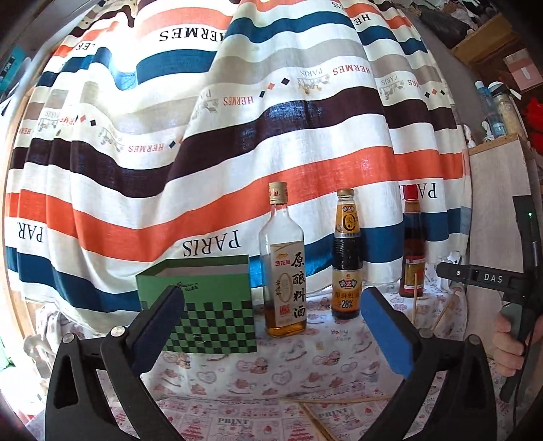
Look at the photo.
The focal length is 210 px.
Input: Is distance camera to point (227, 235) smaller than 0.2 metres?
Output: No.
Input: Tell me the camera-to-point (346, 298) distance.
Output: 0.351 metres.
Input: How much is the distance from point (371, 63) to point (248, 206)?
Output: 0.503 metres.
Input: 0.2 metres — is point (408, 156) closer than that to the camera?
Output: No.
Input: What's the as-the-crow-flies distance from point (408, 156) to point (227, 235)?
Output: 0.442 metres.
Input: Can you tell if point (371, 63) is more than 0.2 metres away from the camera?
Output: Yes.
